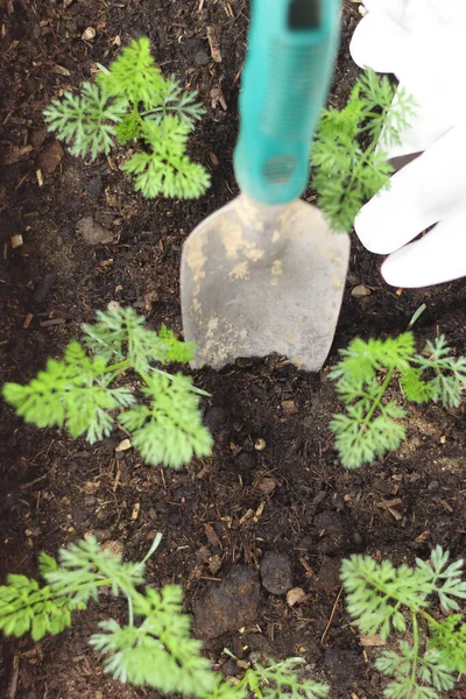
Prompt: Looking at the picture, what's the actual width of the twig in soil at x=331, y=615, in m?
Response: 0.002 m

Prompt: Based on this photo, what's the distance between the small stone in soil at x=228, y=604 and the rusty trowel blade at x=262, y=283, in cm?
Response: 15.3 cm

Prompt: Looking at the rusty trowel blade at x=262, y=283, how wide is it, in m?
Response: 0.084 m

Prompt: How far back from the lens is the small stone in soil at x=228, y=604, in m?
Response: 0.480 m

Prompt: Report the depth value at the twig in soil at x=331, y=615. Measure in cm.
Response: 49.2 cm

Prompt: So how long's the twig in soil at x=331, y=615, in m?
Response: 0.030 m

